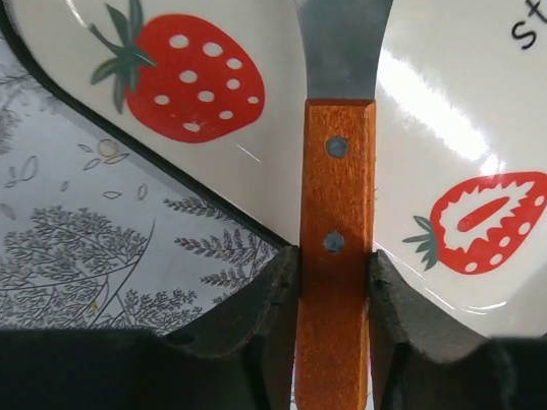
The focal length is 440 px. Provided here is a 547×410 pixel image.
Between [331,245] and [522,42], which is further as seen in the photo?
[522,42]

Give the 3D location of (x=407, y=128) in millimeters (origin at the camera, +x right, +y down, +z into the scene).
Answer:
(55, -31, 173)

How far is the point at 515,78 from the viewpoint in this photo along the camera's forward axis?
16.5 centimetres

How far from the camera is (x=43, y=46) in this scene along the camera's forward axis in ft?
0.54

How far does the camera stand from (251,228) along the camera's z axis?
0.568 feet

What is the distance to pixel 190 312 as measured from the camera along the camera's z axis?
0.21m

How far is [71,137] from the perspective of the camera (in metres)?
0.18

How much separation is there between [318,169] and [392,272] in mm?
40

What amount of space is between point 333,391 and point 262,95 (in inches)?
4.36

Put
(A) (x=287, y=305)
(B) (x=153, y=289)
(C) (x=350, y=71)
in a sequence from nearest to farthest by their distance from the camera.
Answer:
(A) (x=287, y=305)
(C) (x=350, y=71)
(B) (x=153, y=289)

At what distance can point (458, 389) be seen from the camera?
0.04m

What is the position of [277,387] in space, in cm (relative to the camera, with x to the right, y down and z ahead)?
(0.1, 3.8, 9.1)

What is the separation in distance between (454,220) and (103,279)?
15.6 cm

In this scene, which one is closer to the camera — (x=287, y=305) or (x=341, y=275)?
(x=287, y=305)

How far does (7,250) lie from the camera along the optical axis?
199 mm

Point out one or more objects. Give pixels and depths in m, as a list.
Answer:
- scraper (337,190): 0.134 m

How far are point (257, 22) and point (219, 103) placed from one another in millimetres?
33

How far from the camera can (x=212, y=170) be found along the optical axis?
18.0 cm
